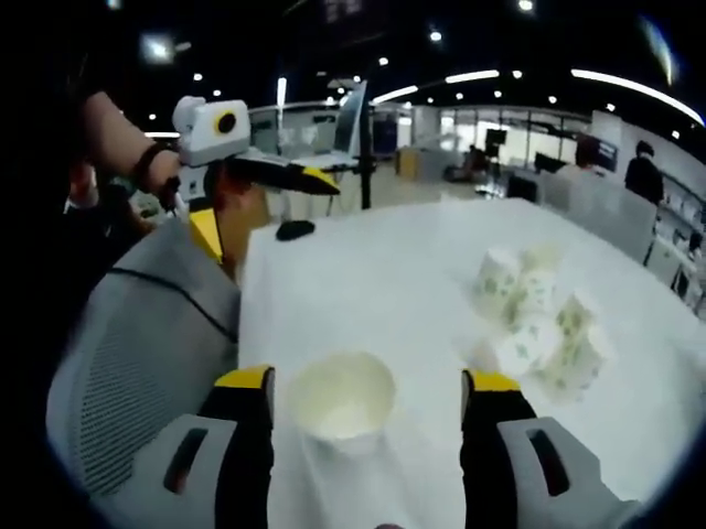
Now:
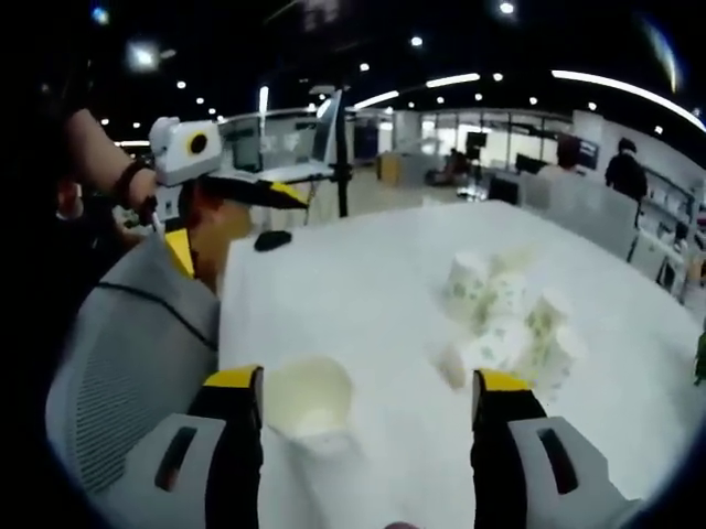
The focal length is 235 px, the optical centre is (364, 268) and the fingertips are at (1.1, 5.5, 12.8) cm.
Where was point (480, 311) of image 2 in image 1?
[510, 308]
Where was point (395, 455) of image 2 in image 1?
[423, 454]
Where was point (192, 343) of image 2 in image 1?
[210, 333]
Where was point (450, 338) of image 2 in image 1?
[483, 335]
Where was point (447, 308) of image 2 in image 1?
[477, 304]
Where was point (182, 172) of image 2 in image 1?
[208, 152]
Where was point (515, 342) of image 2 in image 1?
[548, 340]
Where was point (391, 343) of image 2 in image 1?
[421, 338]
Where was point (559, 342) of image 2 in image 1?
[591, 341]
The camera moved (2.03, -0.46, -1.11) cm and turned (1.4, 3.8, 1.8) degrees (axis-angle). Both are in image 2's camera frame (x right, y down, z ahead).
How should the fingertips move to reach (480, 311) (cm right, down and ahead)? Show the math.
Match in image 1: (510, 308)
Lens distortion: too large to triangulate
Depth by eye ≈ 30.0 cm
Right of the camera ≈ 16.4 cm
Down from the camera ≈ 6.1 cm
Offset = (right, down, depth) - fingertips = (16.4, 6.1, 30.0) - (1.1, 5.5, 12.8) = (15.3, 0.6, 17.2) cm
Between the fingers? no
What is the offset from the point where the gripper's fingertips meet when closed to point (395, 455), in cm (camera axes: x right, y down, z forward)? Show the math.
Match in image 1: (423, 454)
Lens distortion: too large to triangulate
Depth by eye ≈ 15.7 cm
Right of the camera ≈ 2.7 cm
Down from the camera ≈ 16.6 cm
Offset = (right, down, depth) - fingertips = (2.7, 16.6, 15.7) - (1.1, 5.5, 12.8) = (1.6, 11.1, 2.9) cm
Between the fingers? no
